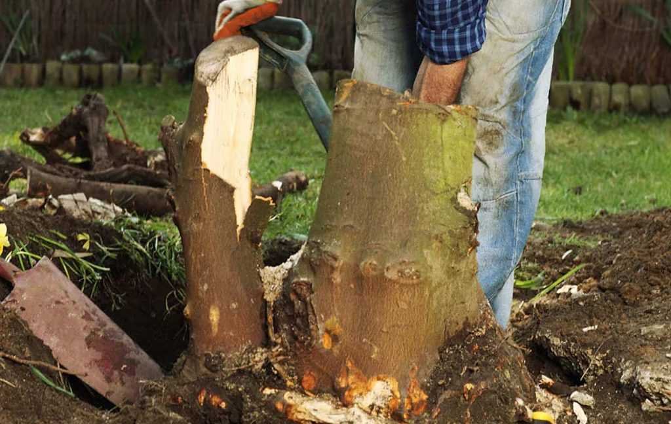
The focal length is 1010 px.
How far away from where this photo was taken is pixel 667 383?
249 centimetres

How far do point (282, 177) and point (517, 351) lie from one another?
288 centimetres

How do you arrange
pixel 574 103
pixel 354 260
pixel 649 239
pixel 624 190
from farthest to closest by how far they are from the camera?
pixel 574 103 → pixel 624 190 → pixel 649 239 → pixel 354 260

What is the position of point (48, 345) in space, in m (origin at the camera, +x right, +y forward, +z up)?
(-0.75, 2.62, -0.35)

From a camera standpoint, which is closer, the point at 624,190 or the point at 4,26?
the point at 624,190

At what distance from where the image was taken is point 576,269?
3.68 metres

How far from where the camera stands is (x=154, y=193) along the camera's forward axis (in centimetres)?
447

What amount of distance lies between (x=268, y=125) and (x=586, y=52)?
2.88 meters

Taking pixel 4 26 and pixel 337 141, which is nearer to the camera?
pixel 337 141

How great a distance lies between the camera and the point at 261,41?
105 inches

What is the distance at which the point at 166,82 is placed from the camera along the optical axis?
9.17m

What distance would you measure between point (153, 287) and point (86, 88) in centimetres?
606

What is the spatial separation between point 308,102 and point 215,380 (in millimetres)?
795

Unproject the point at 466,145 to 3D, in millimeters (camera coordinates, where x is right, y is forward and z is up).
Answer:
(303, 2334, 154)

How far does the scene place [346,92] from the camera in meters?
2.31

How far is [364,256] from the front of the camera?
2.27 meters

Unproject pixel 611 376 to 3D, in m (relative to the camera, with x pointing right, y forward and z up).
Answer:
(0.72, 2.66, -0.43)

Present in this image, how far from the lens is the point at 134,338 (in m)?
3.31

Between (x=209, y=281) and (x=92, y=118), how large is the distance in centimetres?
286

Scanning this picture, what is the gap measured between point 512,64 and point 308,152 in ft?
13.6

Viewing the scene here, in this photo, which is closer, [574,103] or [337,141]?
[337,141]

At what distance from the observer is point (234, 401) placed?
2340 millimetres

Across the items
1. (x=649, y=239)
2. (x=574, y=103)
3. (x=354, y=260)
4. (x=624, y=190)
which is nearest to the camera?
(x=354, y=260)
